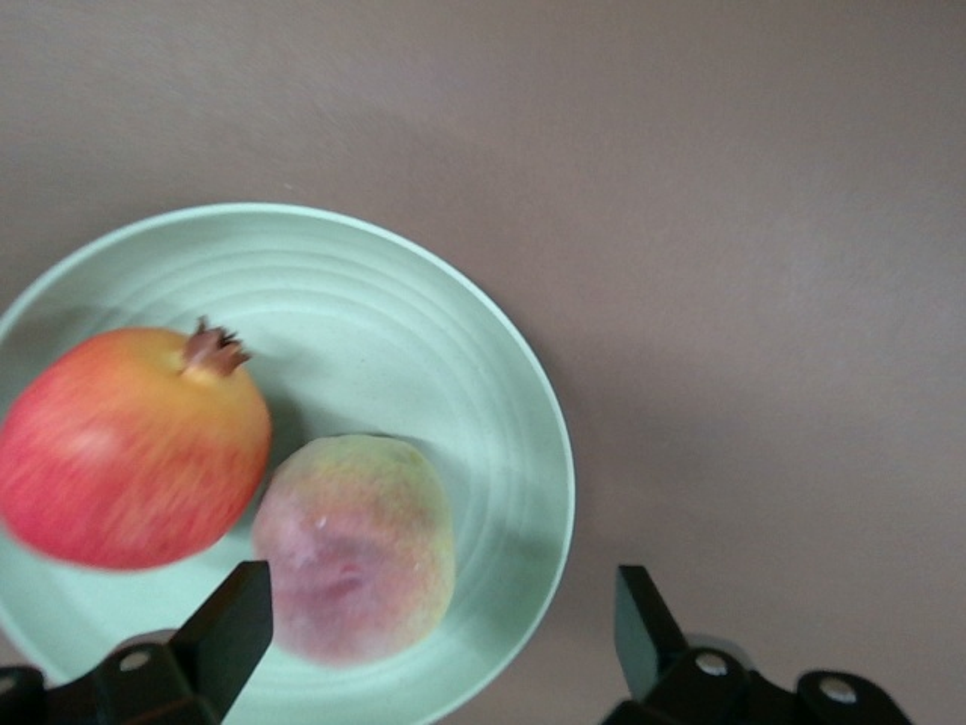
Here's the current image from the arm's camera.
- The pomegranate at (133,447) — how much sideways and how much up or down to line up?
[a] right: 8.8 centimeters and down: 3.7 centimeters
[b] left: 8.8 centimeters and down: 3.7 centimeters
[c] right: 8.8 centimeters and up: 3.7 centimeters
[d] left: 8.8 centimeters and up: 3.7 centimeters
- d
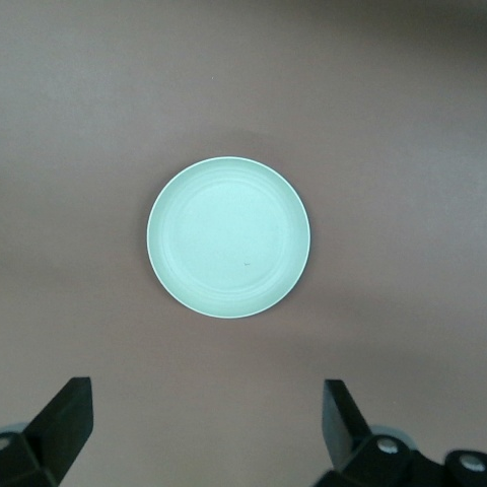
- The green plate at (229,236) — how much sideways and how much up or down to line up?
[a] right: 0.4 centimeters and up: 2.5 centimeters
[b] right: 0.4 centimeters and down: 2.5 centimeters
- a
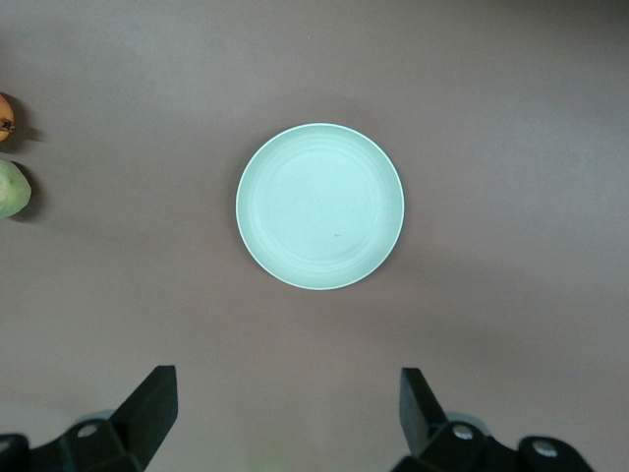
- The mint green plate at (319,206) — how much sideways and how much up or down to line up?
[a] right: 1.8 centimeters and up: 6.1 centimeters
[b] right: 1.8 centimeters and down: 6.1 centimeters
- a
